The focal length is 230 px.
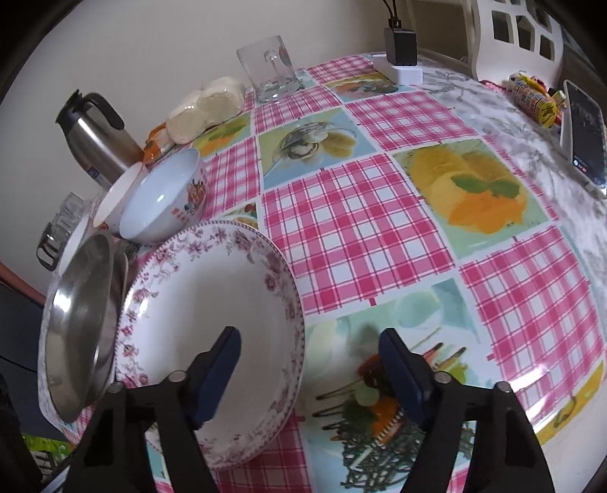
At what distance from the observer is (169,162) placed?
212mm

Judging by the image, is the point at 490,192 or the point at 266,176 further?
the point at 266,176

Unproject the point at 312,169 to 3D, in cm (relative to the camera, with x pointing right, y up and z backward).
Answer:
(0.5, 9.0, -20.2)

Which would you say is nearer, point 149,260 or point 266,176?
point 149,260

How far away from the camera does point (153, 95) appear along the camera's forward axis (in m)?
0.360

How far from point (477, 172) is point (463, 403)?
0.622 ft

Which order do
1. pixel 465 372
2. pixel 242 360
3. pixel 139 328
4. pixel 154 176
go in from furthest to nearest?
pixel 154 176
pixel 139 328
pixel 242 360
pixel 465 372

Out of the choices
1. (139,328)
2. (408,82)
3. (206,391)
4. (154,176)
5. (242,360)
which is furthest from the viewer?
(408,82)

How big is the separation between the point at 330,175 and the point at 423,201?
83 millimetres

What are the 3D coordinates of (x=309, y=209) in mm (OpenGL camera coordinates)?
(1, 46, -183)

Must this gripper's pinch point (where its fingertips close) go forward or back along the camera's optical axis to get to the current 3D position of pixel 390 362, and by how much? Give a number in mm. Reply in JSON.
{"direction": "back", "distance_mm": 37}

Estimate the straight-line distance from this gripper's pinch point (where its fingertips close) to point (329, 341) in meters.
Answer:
0.015

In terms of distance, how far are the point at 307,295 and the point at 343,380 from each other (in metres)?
0.059

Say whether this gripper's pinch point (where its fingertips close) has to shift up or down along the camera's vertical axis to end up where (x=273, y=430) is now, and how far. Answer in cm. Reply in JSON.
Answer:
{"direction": "down", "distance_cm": 4.2}

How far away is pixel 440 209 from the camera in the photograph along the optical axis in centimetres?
14.9

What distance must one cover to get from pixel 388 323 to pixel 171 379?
11.5 cm

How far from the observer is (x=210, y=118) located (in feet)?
1.046

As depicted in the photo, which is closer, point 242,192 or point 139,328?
point 139,328

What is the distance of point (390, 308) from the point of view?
0.132 metres

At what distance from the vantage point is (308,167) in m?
0.206

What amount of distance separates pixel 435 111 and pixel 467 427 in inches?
12.16

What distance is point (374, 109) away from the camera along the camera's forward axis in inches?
8.98

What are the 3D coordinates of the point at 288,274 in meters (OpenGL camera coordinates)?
(-0.011, -0.004, -0.127)

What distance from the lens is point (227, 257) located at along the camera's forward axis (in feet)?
0.561

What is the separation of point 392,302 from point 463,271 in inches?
2.10

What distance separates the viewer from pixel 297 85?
0.320 m

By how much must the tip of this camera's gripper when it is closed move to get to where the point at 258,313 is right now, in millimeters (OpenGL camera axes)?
(-33, 7, -18)
